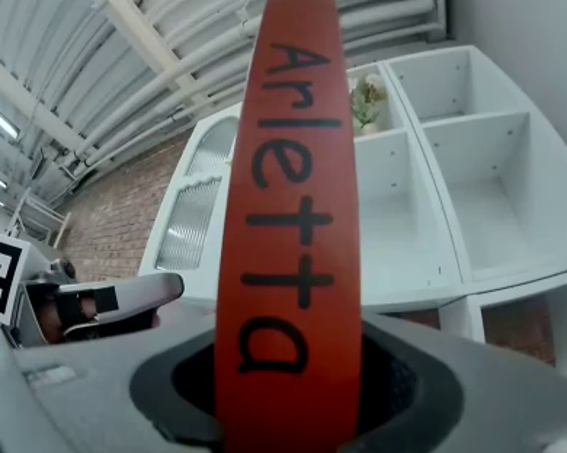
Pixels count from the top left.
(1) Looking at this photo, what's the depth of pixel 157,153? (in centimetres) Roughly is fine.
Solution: Approx. 179 cm
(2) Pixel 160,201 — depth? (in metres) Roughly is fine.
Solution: Approx. 1.36 m
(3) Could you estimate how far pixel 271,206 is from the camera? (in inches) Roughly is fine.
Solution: Approx. 3 in
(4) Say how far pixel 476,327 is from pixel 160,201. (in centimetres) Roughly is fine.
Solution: Approx. 159 cm
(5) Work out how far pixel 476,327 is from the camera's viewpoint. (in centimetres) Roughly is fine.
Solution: Approx. 22 cm
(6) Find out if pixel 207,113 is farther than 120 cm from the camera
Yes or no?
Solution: Yes
